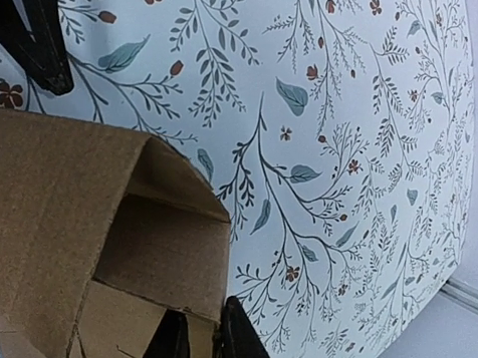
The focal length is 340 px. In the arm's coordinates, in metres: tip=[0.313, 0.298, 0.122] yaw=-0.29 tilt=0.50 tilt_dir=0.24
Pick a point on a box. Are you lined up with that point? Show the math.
Box: pixel (85, 231)
Spot straight below the gripper: (119, 194)
Gap right in the image: about -0.030 m
Gap up in the image: about 0.034 m, after correcting for the viewing angle (in raw pixels, the point is below the landing spot)
Image right, in the arm's axes = (cos(yaw), sin(yaw)) = (cos(-0.29), sin(-0.29)) = (0.958, -0.286)
Image up, in the arm's axes = (-sin(yaw), cos(yaw)) = (0.286, 0.958)
Move = gap right * image right + gap up * image up = -0.030 * (0.958, -0.286) + 0.034 * (0.286, 0.958) = (-0.019, 0.041) m
New position = tip + move = (0.313, 0.298) + (-0.019, 0.041) = (0.294, 0.339) m
Distance to move = sqrt((-0.019)^2 + 0.041^2) = 0.045 m
Lined up (within 0.02 m)? 0.045 >= 0.02, so no
